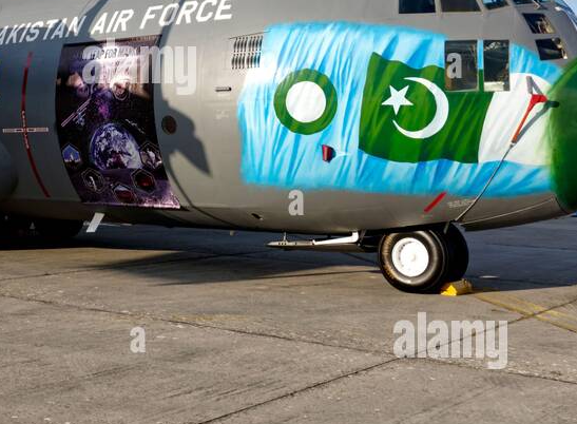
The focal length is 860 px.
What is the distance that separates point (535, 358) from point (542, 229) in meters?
16.0

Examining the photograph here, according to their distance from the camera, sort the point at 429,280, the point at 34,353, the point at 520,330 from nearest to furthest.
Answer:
the point at 34,353, the point at 520,330, the point at 429,280

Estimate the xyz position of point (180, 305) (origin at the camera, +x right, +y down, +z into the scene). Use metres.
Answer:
(-1.24, 1.06, 9.89)

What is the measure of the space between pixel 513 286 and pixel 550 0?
383cm

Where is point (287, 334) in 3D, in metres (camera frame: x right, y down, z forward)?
(-0.04, 1.15, 8.42)

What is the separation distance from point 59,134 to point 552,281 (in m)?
7.38

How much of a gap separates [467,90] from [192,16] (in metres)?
3.85

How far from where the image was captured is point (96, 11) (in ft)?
41.9

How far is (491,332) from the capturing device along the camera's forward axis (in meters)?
8.89

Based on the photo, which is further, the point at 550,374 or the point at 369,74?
the point at 369,74

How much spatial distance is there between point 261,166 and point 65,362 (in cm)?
467

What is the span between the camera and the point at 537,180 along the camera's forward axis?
10.2m

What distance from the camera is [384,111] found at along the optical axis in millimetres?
10356

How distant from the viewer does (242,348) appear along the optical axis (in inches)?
306

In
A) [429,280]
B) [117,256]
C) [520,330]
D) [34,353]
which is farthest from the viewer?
[117,256]

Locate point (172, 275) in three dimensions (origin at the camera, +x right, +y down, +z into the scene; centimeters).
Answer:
(-169, 92, 1247)

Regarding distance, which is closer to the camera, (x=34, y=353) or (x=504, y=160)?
(x=34, y=353)

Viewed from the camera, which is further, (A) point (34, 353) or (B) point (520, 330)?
(B) point (520, 330)

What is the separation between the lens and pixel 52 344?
761 cm

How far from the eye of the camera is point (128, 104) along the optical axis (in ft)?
38.8

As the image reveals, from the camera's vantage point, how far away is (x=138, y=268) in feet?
43.1

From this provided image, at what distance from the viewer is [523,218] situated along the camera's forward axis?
10.6 meters

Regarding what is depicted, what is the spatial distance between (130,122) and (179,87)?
987 millimetres
